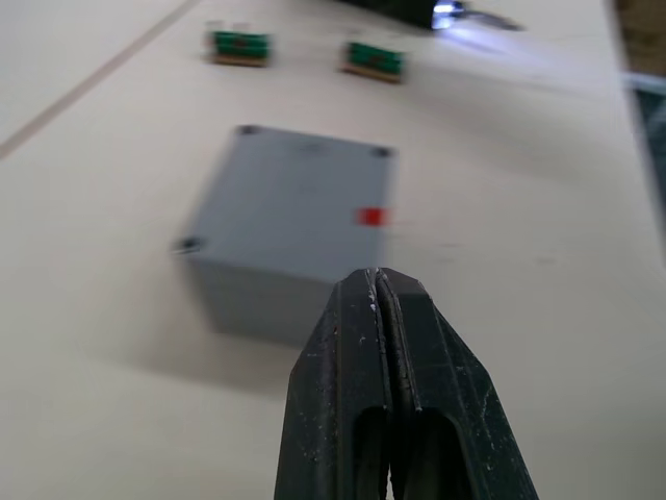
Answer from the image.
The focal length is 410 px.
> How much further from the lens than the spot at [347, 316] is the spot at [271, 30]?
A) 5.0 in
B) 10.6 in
B) 10.6 in
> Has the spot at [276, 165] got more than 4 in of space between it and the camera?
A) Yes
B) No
A) Yes
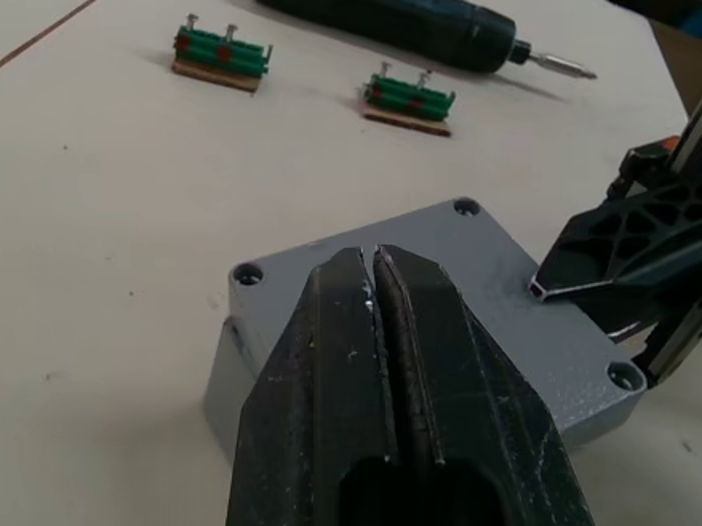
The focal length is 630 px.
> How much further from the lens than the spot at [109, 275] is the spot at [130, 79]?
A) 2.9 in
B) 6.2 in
A) 2.9 in
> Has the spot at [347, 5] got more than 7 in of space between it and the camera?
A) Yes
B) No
A) Yes
